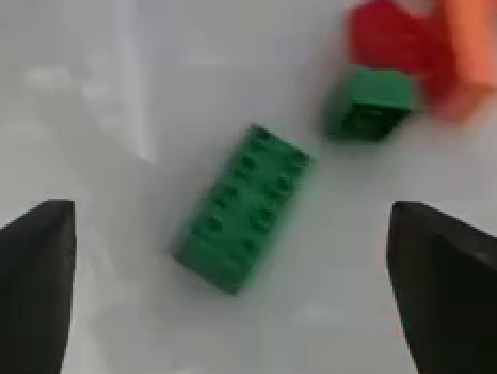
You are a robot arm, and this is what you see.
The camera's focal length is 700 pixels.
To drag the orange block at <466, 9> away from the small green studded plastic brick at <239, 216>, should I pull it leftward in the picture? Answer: no
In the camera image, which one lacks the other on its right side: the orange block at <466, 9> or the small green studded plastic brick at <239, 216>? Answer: the orange block
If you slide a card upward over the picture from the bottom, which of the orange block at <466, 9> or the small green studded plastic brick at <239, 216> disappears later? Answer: the orange block
